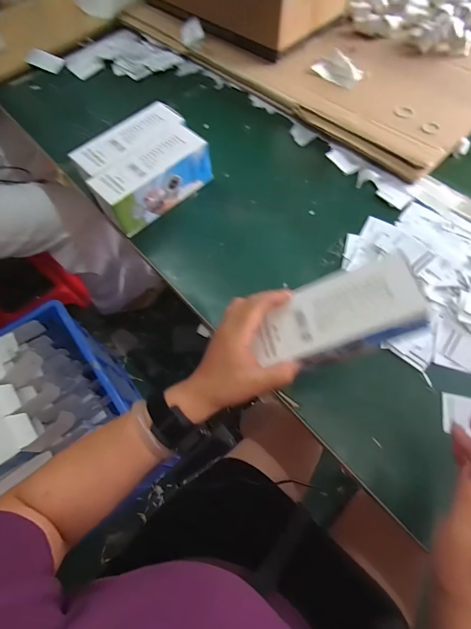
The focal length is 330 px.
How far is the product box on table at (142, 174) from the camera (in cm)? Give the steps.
Edge pixels: (105, 212), (208, 145)
Physical size ≈ 19.7 cm
Size in the image = √((208 − 105)² + (212 − 145)²) = 123 px
Distance = focal length × physical size ÷ size in the image = 330 × 19.7 ÷ 123 = 52.9 cm
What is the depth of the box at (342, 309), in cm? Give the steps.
Edge pixels: (254, 351), (424, 294)
Physical size ≈ 18.9 cm
Size in the image = √((424 − 254)² + (351 − 294)²) = 179 px
Distance = focal length × physical size ÷ size in the image = 330 × 18.9 ÷ 179 = 34.8 cm
